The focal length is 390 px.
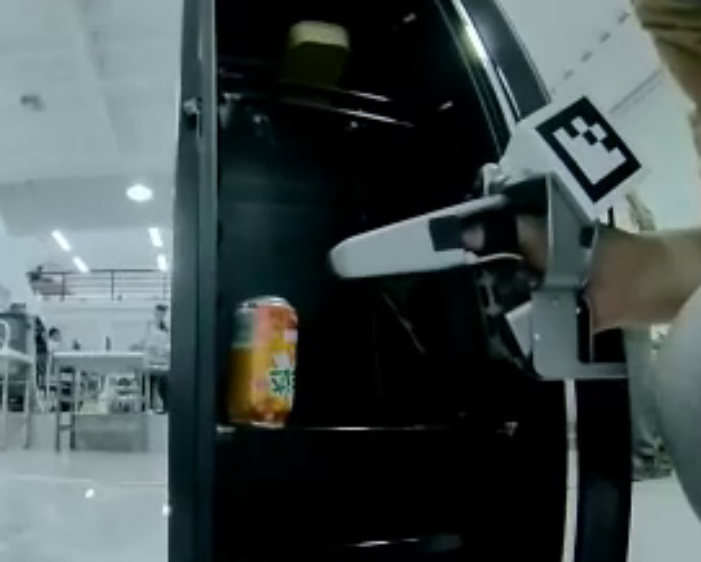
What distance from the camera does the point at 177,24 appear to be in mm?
2499

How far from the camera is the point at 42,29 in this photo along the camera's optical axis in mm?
2080

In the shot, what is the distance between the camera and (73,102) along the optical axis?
275.2 cm

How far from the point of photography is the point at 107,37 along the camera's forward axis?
2.378m

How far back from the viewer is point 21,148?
2.955 metres

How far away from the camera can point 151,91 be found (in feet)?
9.805

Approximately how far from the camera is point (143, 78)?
9.320 ft

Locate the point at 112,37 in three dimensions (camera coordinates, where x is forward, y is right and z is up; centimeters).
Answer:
(240.0, -157.1, 192.2)

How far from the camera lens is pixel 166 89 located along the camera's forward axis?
9.885 feet

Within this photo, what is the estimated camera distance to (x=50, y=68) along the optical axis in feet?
7.834

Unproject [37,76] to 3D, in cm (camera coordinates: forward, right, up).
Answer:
(239.4, -231.1, 183.4)

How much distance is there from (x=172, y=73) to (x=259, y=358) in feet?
11.104

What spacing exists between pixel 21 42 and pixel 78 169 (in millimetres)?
1626

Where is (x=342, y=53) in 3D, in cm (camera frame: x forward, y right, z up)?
(67.5, 0.6, 39.5)
